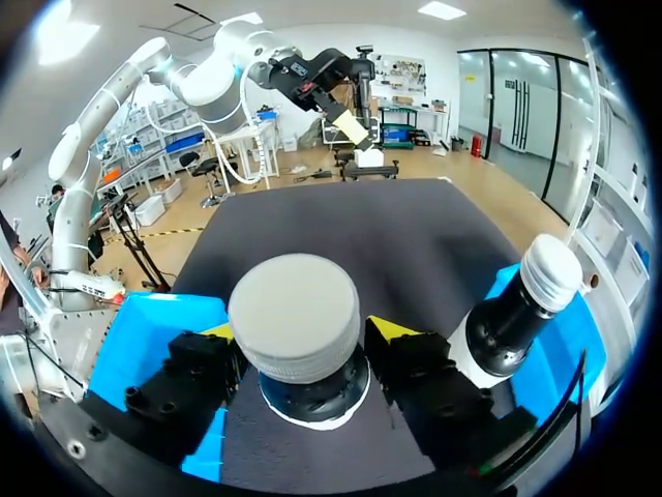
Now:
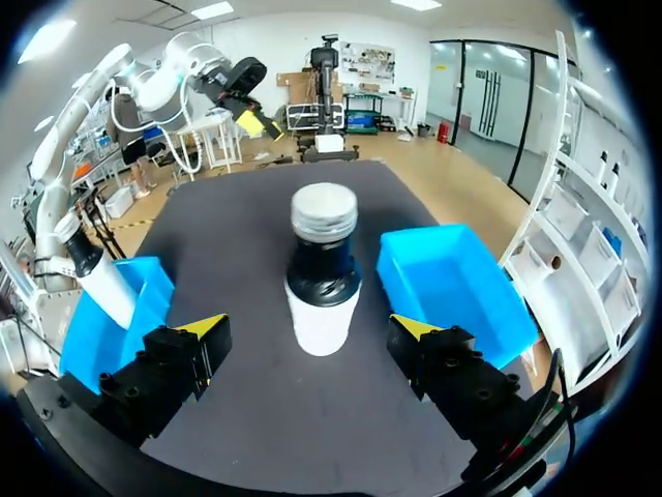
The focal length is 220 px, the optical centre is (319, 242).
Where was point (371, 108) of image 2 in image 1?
[406, 121]
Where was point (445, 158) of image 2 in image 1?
[480, 173]
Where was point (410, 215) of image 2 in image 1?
[493, 241]
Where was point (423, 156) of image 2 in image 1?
[458, 171]
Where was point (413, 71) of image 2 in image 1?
[443, 83]
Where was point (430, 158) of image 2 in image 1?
[466, 173]
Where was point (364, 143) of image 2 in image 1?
[401, 158]
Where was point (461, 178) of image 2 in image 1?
[498, 194]
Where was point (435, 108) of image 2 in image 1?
[468, 120]
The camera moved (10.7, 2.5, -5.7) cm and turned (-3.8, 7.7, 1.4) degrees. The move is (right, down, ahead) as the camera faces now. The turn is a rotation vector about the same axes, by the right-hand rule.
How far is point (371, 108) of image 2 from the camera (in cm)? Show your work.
Same point in image 1: (406, 121)
Lens distortion: too large to triangulate
Depth ≈ 344.8 cm
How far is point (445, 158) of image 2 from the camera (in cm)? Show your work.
Same point in image 1: (480, 173)
Lens distortion: too large to triangulate
Depth ≈ 268.5 cm
